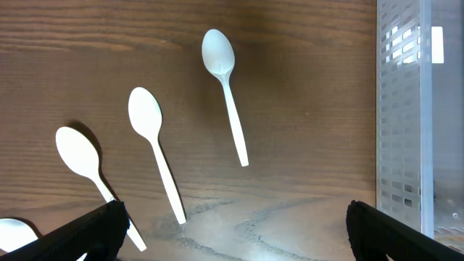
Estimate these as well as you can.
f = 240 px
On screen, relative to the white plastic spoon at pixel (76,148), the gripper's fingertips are lower.
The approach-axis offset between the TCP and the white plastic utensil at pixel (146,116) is 0.19 m.
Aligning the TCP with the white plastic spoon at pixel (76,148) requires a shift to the left.
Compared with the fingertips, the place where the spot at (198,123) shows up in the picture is higher.
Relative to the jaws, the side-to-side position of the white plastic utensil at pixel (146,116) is 0.10 m left.
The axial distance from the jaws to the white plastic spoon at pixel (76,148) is 0.16 m.
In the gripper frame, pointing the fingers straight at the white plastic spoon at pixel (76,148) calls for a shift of 0.18 m left and 0.07 m down.
